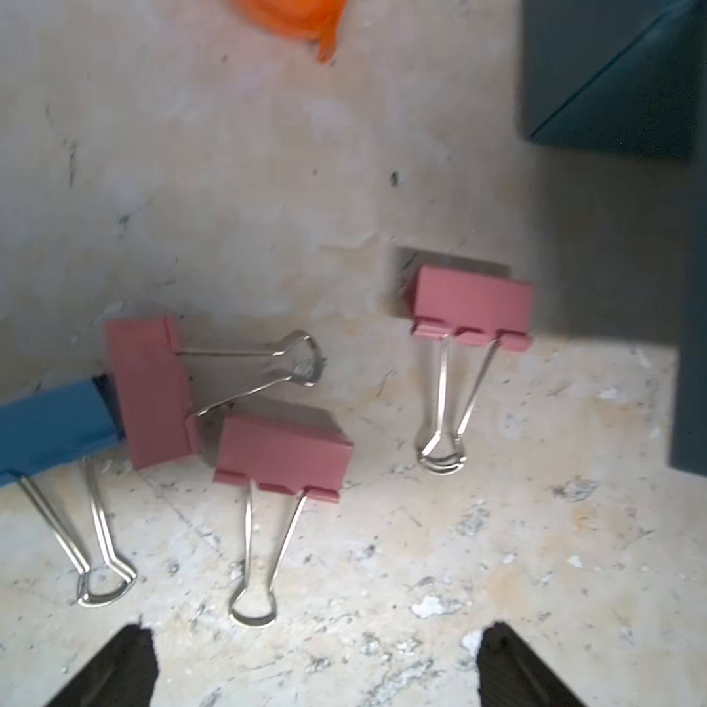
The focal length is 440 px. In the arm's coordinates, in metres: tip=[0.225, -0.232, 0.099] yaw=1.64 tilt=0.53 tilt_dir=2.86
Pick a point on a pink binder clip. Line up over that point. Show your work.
Pink binder clip: at (284, 457)
Going straight down, the gripper lands at: (282, 531)
Error right in the picture: about -0.001 m
Error up in the picture: about 0.030 m
Picture right, in the arm's axes = (cos(yaw), sin(yaw)) = (cos(1.64), sin(1.64)) = (-0.069, 0.998)
Picture up, in the arm's axes = (-sin(yaw), cos(yaw)) = (-0.998, -0.069)
Move = error right * picture right + error up * picture up = -0.001 * (-0.069, 0.998) + 0.030 * (-0.998, -0.069) = (-0.030, -0.003) m
Goal = tip + move = (0.225, -0.232) + (-0.030, -0.003) = (0.195, -0.235) m
Distance to move = sqrt((-0.030)^2 + (-0.003)^2) = 0.030 m
Already lined up (within 0.02 m)? 0.030 >= 0.02, so no
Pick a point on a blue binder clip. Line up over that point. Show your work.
Blue binder clip: at (39, 433)
Going straight down, the gripper lands at: (282, 531)
Error right in the picture: about -0.086 m
Error up in the picture: about 0.040 m
Picture right, in the arm's axes = (cos(yaw), sin(yaw)) = (cos(1.64), sin(1.64)) = (-0.069, 0.998)
Picture up, in the arm's axes = (-sin(yaw), cos(yaw)) = (-0.998, -0.069)
Move = error right * picture right + error up * picture up = -0.086 * (-0.069, 0.998) + 0.040 * (-0.998, -0.069) = (-0.034, -0.089) m
Goal = tip + move = (0.225, -0.232) + (-0.034, -0.089) = (0.191, -0.321) m
Distance to move = sqrt((-0.034)^2 + (-0.089)^2) = 0.095 m
Already lined up (within 0.02 m)? 0.095 >= 0.02, so no
